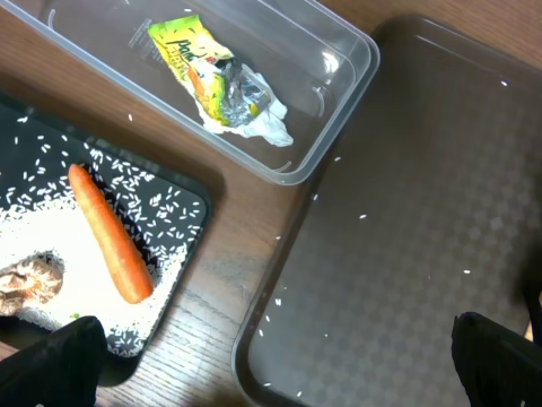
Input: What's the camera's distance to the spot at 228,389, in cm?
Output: The camera is 34.0 centimetres from the spot at 228,389.
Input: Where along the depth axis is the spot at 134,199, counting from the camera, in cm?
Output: Roughly 35.0 centimetres.
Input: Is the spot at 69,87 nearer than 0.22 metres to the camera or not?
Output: no
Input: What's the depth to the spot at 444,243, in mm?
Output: 357 millimetres, roughly.
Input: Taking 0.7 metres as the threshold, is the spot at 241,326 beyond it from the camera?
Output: no
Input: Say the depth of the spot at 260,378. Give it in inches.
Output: Roughly 13.4 inches from the viewpoint.
